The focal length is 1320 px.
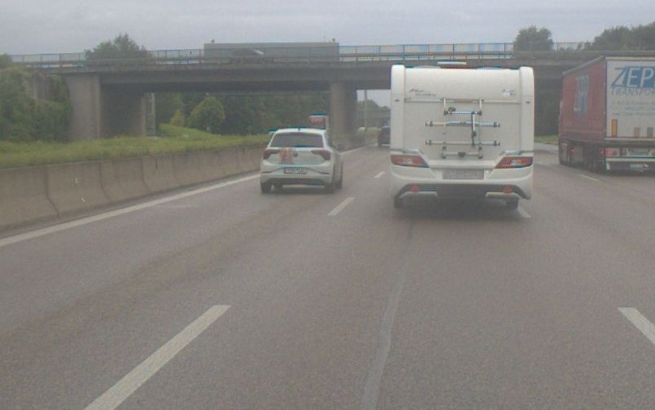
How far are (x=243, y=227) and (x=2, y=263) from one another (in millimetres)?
5992

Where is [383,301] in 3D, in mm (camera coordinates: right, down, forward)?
(505, 827, 12000)

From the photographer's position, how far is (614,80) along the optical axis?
43.8 meters

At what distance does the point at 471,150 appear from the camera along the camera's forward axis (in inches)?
828

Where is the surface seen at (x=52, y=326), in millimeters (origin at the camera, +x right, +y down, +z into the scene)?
(-2061, 867, 10357)

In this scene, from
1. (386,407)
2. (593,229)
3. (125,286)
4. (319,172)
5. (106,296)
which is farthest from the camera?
(319,172)

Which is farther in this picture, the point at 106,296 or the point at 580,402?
the point at 106,296

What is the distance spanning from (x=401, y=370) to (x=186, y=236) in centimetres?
1053

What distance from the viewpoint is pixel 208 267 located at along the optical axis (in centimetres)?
1475

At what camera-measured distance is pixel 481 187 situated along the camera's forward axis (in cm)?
2089

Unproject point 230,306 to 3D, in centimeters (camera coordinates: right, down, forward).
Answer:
(-82, 82, 1147)

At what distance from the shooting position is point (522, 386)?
7.92 metres

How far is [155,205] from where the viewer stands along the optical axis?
26103mm

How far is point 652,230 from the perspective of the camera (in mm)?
20235

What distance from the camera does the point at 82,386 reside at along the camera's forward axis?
8.04 m

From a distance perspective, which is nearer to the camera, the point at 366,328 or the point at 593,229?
the point at 366,328

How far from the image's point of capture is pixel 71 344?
9503 millimetres

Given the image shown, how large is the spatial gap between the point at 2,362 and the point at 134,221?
13.0 meters

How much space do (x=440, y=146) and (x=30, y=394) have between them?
13.8 meters

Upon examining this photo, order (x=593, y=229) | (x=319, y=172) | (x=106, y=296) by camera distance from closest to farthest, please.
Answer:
(x=106, y=296) → (x=593, y=229) → (x=319, y=172)

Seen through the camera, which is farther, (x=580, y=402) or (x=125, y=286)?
(x=125, y=286)

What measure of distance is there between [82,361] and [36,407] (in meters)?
1.48

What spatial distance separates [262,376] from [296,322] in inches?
86.7
